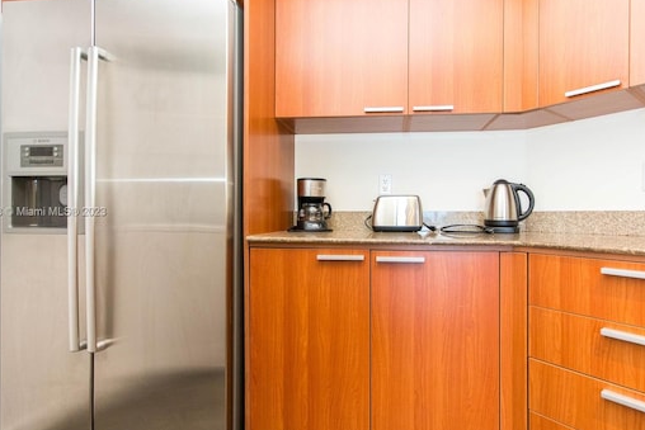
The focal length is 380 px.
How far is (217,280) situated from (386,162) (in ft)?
3.50

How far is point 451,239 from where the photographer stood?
138cm

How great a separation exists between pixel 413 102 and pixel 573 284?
97 cm

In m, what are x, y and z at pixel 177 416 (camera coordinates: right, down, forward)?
(-0.53, 0.74, 1.45)

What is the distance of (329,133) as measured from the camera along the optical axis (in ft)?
6.75

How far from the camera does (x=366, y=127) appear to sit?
6.31 ft

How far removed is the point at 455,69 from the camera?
5.32ft

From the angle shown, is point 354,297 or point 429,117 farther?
point 429,117

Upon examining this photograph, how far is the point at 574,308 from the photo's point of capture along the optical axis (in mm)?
1154

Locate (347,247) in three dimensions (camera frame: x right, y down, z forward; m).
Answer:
(0.10, 0.12, 1.40)

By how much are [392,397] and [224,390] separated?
2.03 ft

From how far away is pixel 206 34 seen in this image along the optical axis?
1.40 m

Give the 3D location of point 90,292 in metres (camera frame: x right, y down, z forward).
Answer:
(-0.82, 0.28, 1.43)

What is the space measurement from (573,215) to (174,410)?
1878 millimetres

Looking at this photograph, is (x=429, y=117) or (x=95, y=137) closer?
(x=95, y=137)

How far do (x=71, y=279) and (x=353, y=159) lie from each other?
4.37ft

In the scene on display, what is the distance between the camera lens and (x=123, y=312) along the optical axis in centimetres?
146

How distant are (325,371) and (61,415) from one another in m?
1.02

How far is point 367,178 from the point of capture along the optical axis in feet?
6.63

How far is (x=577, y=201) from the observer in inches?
66.6
